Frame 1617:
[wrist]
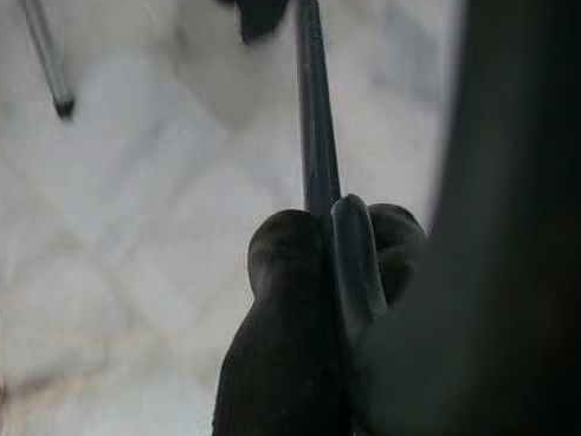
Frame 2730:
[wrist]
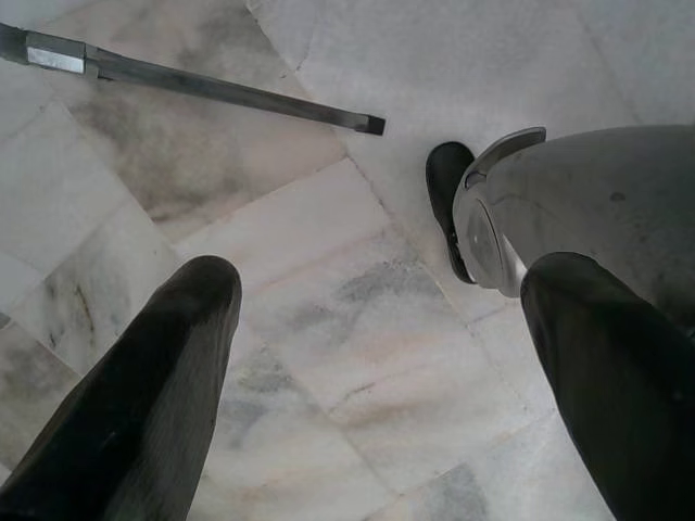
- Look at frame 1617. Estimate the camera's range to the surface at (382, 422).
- 65mm.
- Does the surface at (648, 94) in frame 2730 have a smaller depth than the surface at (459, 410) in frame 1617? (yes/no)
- No.
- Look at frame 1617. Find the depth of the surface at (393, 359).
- 71mm.
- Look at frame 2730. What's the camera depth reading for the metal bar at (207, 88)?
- 375mm.
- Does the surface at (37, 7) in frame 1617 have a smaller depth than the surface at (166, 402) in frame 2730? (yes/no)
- No.
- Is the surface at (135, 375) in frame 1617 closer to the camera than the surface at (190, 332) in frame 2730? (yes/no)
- No.
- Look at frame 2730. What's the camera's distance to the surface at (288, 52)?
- 541mm.
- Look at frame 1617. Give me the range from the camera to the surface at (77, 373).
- 622mm.
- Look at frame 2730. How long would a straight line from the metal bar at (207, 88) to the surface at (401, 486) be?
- 625mm.
